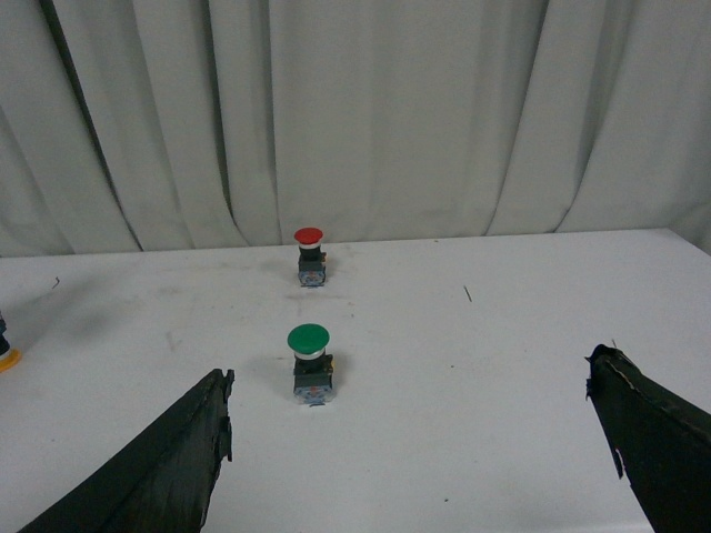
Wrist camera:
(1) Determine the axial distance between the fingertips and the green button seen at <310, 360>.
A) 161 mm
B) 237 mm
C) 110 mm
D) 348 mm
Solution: B
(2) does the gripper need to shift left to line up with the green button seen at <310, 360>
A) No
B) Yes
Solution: B
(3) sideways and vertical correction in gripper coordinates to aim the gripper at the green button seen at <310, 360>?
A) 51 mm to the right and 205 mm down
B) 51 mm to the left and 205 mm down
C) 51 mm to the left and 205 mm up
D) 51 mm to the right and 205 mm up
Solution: B
